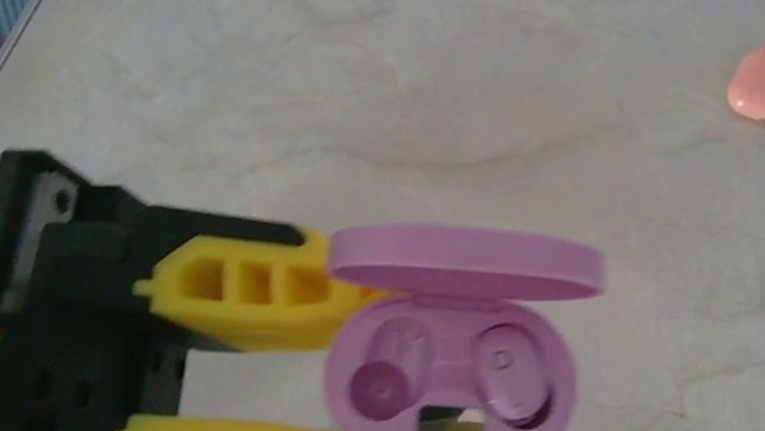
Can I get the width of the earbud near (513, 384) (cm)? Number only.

1.6

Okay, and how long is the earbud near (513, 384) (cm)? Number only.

2.2

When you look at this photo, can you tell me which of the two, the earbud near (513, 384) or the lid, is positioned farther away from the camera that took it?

earbud

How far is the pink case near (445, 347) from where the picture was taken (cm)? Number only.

15.6

